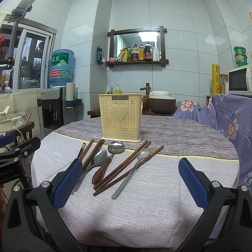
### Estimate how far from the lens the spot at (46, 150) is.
It's about 30.6 centimetres away.

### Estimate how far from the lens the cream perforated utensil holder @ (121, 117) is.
It's about 37.3 centimetres away.

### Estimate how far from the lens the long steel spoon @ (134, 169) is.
It's about 23.6 centimetres away.

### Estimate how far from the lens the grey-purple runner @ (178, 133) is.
It's about 45.4 centimetres away.

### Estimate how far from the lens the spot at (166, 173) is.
It's about 21.9 centimetres away.

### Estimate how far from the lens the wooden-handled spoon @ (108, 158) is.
It's about 27.0 centimetres away.

